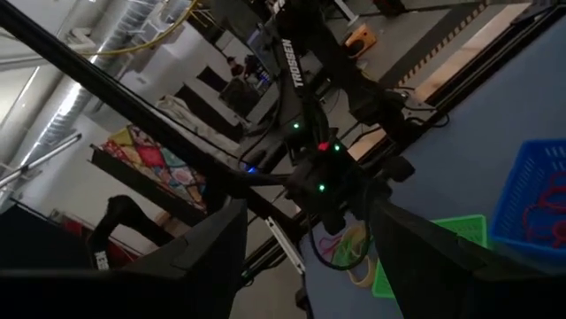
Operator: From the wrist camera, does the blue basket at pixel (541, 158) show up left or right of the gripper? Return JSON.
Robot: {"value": "right"}
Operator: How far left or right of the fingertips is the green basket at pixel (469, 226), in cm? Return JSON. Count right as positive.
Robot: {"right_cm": 23.5}
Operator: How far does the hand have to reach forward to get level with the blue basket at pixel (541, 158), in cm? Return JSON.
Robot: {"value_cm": 26.2}
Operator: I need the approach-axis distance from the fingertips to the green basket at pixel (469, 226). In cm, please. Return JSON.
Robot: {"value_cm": 23.1}
